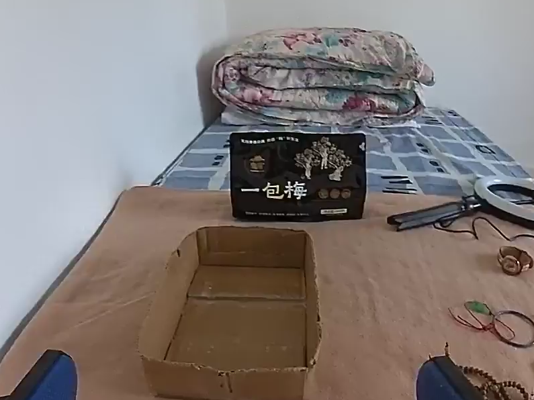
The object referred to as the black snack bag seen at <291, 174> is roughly 9 inches long.
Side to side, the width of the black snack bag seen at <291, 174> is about 6 inches.
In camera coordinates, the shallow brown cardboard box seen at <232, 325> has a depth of 19 inches.
